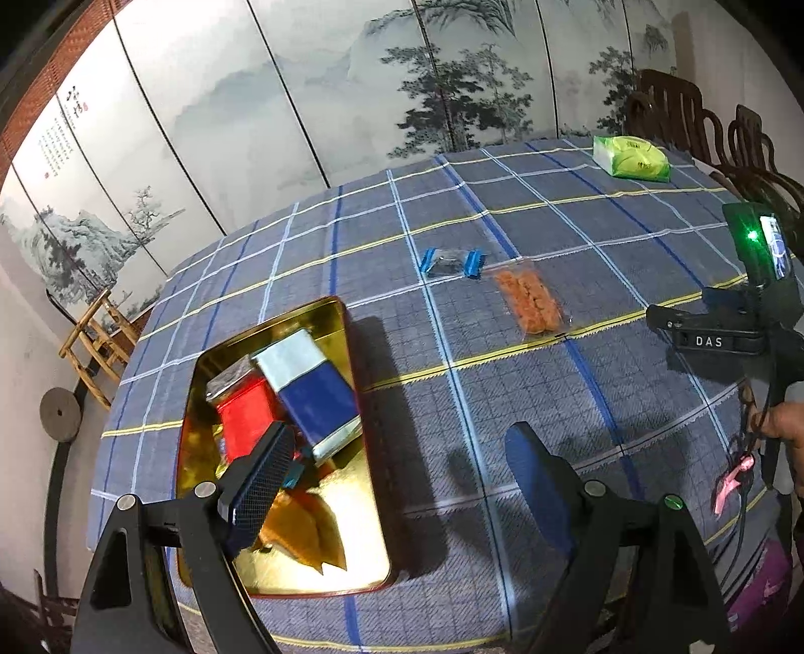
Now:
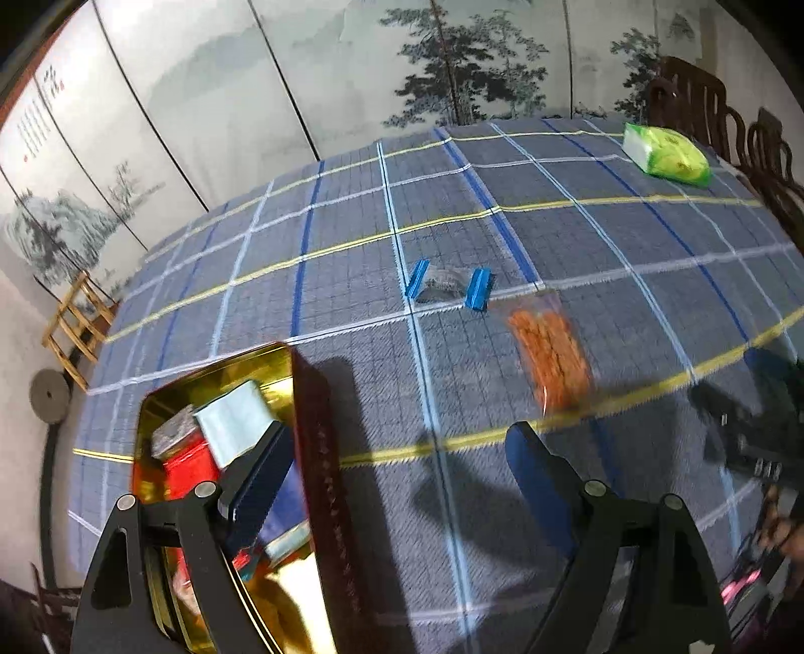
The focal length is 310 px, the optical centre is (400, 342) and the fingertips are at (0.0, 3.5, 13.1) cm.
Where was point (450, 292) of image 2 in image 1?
[452, 266]
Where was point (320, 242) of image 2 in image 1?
[347, 244]
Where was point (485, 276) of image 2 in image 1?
[477, 255]
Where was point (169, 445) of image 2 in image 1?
[223, 389]
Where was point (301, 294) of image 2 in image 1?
[336, 279]
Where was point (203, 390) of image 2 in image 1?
[256, 346]
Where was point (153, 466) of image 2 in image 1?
[202, 414]
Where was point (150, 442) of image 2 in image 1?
[204, 390]
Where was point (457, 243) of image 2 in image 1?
[456, 237]
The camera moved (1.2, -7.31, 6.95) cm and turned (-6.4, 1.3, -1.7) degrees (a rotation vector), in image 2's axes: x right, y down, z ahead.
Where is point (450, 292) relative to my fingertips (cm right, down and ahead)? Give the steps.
Match in image 1: (452, 266)
Lens distortion: small
Without the rotation = (452, 266) rotated by (6.4, -1.3, 1.7) degrees = (449, 230)
Disparity in y = 230 − 292 = -62 px
Pixels from centre = 230 − 342 = -112 px
Depth = (focal length × move down − pixels from centre × move ahead) / disparity = (310 × (-7.31) − (-112) × 6.95) / (-62) = (-2266.1 − (-778.4)) / (-62) = -1487.7 / (-62) = 24.0 cm
Right of the camera = (x − centre x) × depth / focal length = (450 − 400) × 24.0 / 310 = 3.9 cm
Down from the camera = (y − centre y) × depth / focal length = (292 − 342) × 24.0 / 310 = -3.9 cm
Offset = (right, down, depth) − fingertips = (3.9, -3.9, 24.0) − (0.0, 3.5, 13.1) = (3.9, -7.4, 10.9) cm
Between the fingers? no
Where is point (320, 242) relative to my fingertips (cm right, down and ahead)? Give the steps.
Match in image 1: (347, 244)
Lens distortion: small
Without the rotation = (347, 244) rotated by (6.4, -1.3, 1.7) degrees = (341, 202)
Disparity in y = 202 − 242 = -40 px
Pixels from centre = 202 − 342 = -140 px
Depth = (focal length × move down − pixels from centre × move ahead) / disparity = (310 × (-7.31) − (-140) × 6.95) / (-40) = (-2266.1 − (-973)) / (-40) = -1293.1 / (-40) = 32.3 cm
Right of the camera ≈ -8.8 cm
Down from the camera ≈ -11.0 cm
Offset = (right, down, depth) − fingertips = (-8.8, -11.0, 32.3) − (0.0, 3.5, 13.1) = (-8.8, -14.5, 19.2) cm
Between the fingers? no
